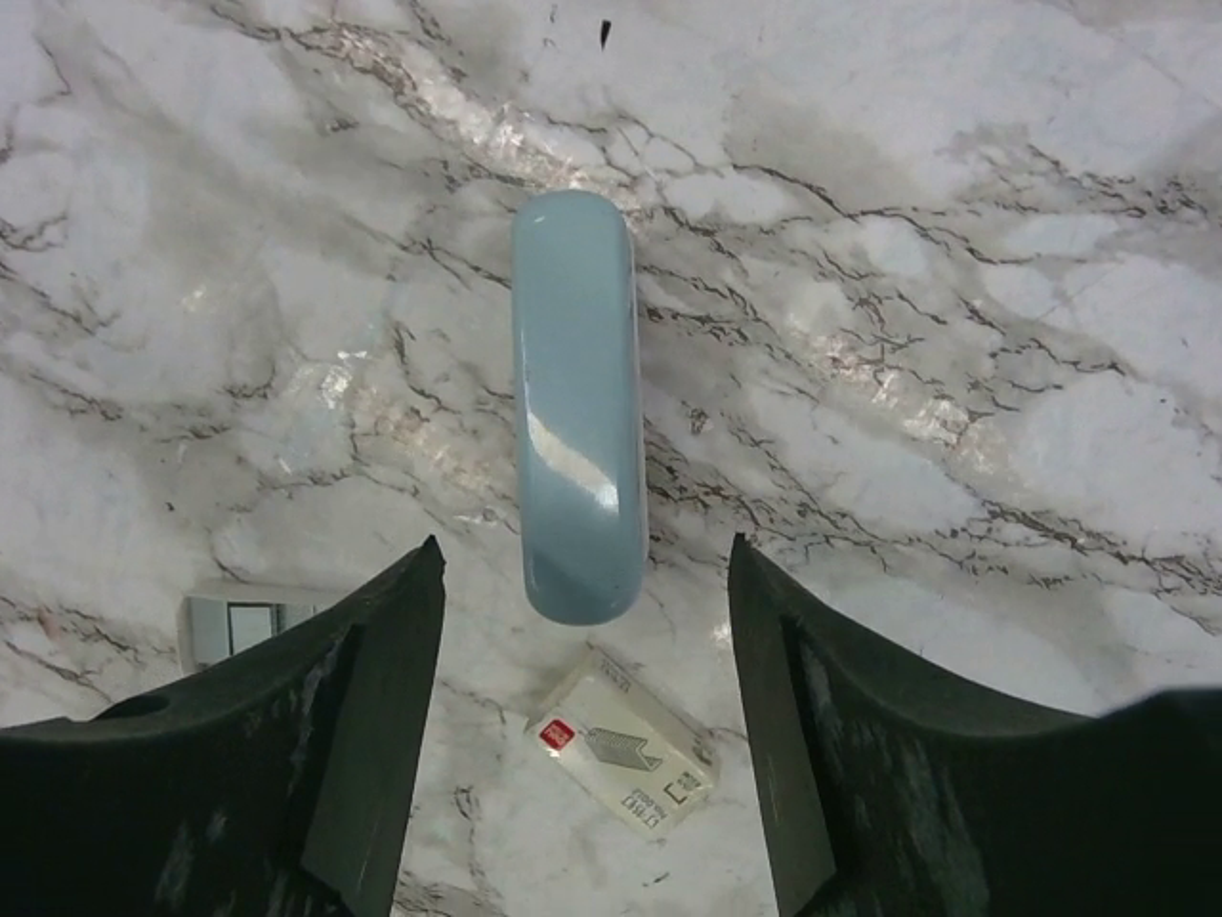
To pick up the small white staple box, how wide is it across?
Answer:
~1.4 inches
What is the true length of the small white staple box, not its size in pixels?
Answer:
~2.2 inches
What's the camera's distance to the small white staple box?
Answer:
~8.9 inches
